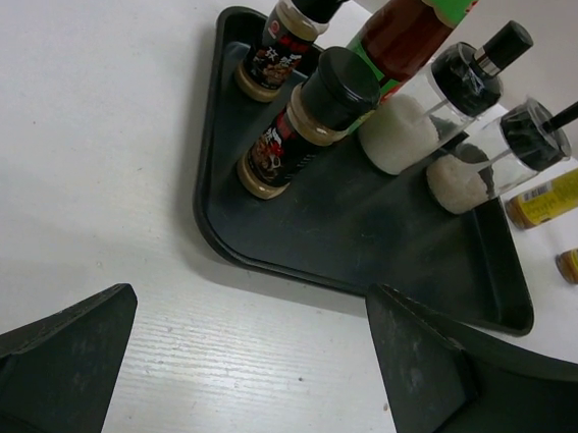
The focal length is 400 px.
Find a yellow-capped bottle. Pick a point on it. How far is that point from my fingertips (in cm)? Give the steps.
Where the fingertips would meet: at (248, 293), depth ≈ 14.9 cm
Yellow-capped bottle: at (562, 195), depth ≈ 44.0 cm
Ahead = object depth - fingertip depth = 44.0 - 14.9 = 29.1 cm
Right of the fingertips ≈ 34.1 cm
Down from the fingertips ≈ -7.7 cm
Distance = √(ahead² + right² + down²) = √(29.1² + 34.1² + (-7.7)²) = 45.5 cm
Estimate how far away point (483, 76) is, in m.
0.296
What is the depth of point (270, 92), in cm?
32.1
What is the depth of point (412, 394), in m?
0.106
